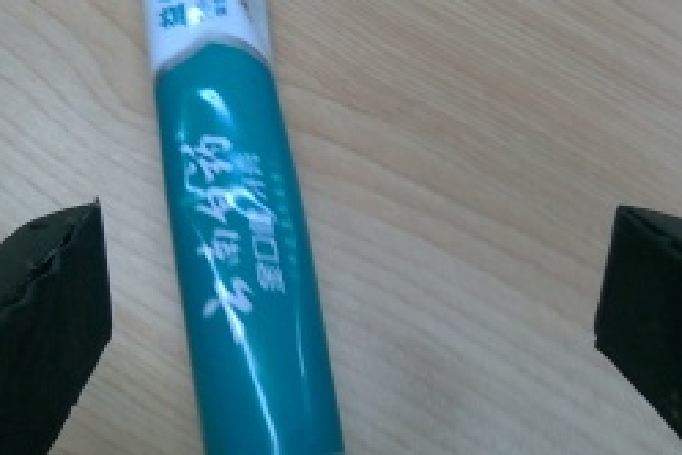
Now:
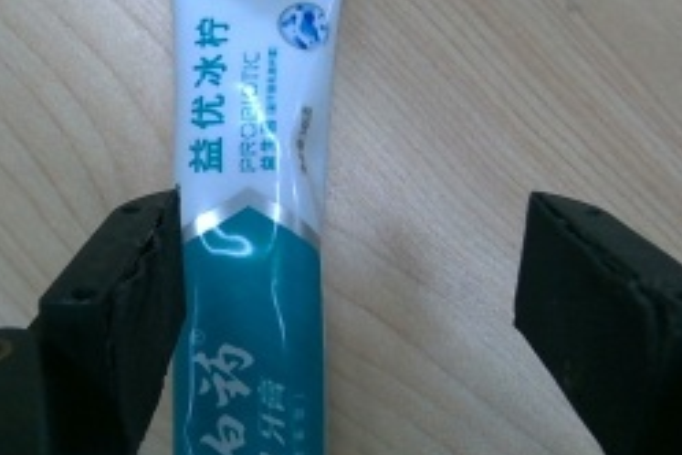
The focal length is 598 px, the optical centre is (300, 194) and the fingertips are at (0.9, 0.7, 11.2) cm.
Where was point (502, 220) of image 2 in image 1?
[419, 60]
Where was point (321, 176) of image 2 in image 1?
[266, 34]
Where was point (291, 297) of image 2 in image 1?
[254, 97]
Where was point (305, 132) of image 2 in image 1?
out of view
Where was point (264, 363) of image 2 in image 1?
[239, 143]
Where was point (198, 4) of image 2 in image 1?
out of view
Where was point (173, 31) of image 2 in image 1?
out of view
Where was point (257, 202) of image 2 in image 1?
[216, 38]
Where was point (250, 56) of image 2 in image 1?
out of view
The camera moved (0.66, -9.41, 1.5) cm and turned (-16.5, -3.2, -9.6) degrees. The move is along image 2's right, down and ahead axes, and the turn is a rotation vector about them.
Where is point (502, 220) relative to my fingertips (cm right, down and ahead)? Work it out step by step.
Same point in image 1: (419, 60)
Lens distortion: small
Without the rotation = (419, 60) rotated by (16.5, 3.2, 9.6) degrees = (509, -113)
Parallax in y = -113 - 220 = -333 px
Pixels from centre = -113 - 194 = -307 px
Depth = (focal length × move down - pixels from centre × move ahead) / parallax = (598 × (-9.41) - (-307) × 1.5) / (-333) = (-5627.18 - (-460.5)) / (-333) = -5166.68 / (-333) = 15.5 cm
Right of the camera = (x - centre x) × depth / focal length = (502 - 300) × 15.5 / 598 = 5.2 cm
Down from the camera = (y - centre y) × depth / focal length = (220 - 194) × 15.5 / 598 = 0.7 cm
Offset = (right, down, depth) - fingertips = (5.2, 0.7, 15.5) - (0.9, 0.7, 11.2) = (4.3, 0.0, 4.3) cm
Between the fingers? no
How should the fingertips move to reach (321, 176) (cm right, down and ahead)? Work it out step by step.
Same point in image 1: (266, 34)
Lens distortion: small
Without the rotation = (266, 34) rotated by (16.5, 3.2, 9.6) degrees = (344, -172)
Parallax in y = -172 - 176 = -348 px
Pixels from centre = -172 - 194 = -366 px
Depth = (focal length × move down - pixels from centre × move ahead) / parallax = (598 × (-9.41) - (-366) × 1.5) / (-348) = (-5627.18 - (-549)) / (-348) = -5078.18 / (-348) = 14.6 cm
Right of the camera = (x - centre x) × depth / focal length = (321 - 300) × 14.6 / 598 = 0.5 cm
Down from the camera = (y - centre y) × depth / focal length = (176 - 194) × 14.6 / 598 = -0.4 cm
Offset = (right, down, depth) - fingertips = (0.5, -0.4, 14.6) - (0.9, 0.7, 11.2) = (-0.4, -1.1, 3.4) cm
Between the fingers? no
